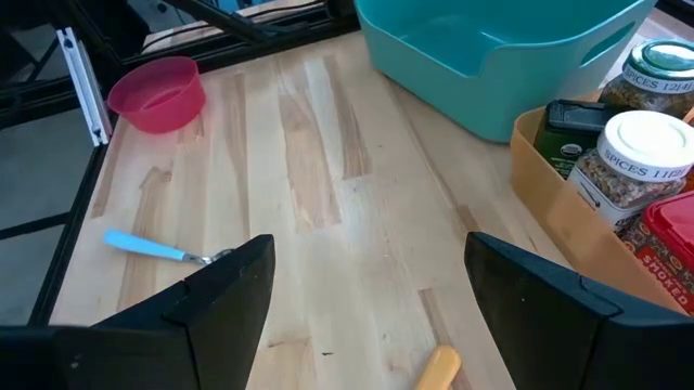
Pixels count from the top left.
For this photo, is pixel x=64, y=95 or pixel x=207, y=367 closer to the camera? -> pixel x=207, y=367
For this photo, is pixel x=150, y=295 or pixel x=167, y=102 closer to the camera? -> pixel x=150, y=295
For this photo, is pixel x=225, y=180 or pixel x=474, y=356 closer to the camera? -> pixel x=474, y=356
